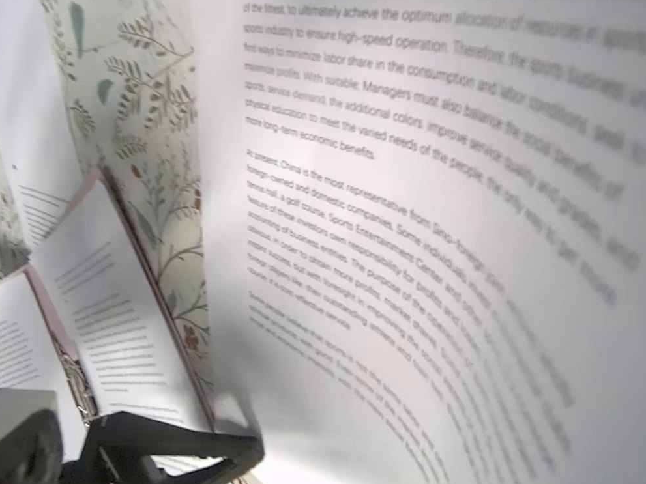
Query: Estimate the distance that separates the surface at (376, 383) and the surface at (135, 139). Measure in cm. Number only.
Result: 16.9
Query: Estimate the distance that separates the surface at (190, 254) and the surface at (630, 221). Measure in cm. Number only.
Result: 18.9
Query: Estimate the distance that separates the surface at (317, 389) and the surface at (141, 444). Measure in cm. Number only.
Result: 10.0
Query: Does the surface at (317, 389) appear closer to the camera than the surface at (190, 254) in this picture?
Result: yes
